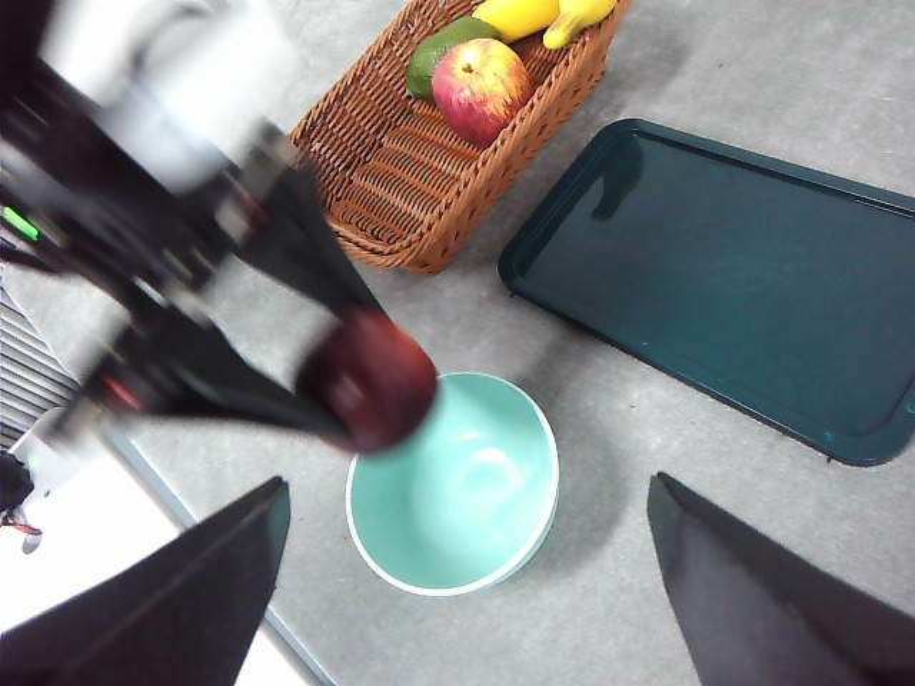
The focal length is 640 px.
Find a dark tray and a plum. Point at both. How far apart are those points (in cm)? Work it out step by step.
Dark tray: pixel (728, 277), depth ≈ 39.6 cm
Plum: pixel (375, 380), depth ≈ 23.1 cm
Offset across the image ≈ 20.0 cm
Depth offset = 39.6 - 23.1 = 16.5 cm
Straight-line distance = √(offset across the image² + depth offset²) = √(20.0² + 16.5²) = 25.9 cm
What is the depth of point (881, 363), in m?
0.341
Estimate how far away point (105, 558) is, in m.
0.463
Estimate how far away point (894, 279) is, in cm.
36.0
